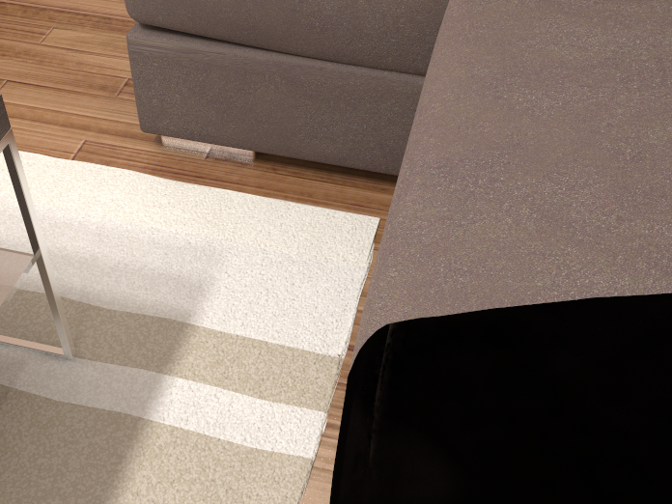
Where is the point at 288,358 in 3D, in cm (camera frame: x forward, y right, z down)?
(151, -8, 19)

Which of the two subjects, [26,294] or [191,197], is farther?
[191,197]

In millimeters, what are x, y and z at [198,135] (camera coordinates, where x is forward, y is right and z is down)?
(1843, -298, -252)

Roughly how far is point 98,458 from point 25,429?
14 cm

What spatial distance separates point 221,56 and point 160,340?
22.6 inches

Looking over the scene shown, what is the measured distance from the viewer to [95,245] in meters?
1.69

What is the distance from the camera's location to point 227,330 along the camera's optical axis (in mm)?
1553

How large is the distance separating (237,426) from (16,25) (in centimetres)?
142

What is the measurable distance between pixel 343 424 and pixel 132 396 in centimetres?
63

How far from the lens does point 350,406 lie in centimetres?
99

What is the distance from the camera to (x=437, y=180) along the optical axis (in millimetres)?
1019

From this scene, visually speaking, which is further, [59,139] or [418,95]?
[59,139]

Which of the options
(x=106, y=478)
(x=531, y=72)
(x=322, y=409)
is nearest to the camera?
(x=531, y=72)

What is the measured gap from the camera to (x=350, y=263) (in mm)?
1688

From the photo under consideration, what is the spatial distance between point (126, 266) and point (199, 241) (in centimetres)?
15

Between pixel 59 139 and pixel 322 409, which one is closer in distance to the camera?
pixel 322 409

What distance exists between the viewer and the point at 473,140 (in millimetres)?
1067

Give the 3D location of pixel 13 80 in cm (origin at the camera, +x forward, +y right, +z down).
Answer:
(209, -80, -42)

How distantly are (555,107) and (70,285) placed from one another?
3.17 ft

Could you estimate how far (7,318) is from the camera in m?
1.55

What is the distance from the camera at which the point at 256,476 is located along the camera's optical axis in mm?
1350

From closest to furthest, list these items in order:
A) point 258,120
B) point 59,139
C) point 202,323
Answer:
point 202,323 < point 258,120 < point 59,139

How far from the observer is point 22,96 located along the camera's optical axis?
80.6 inches
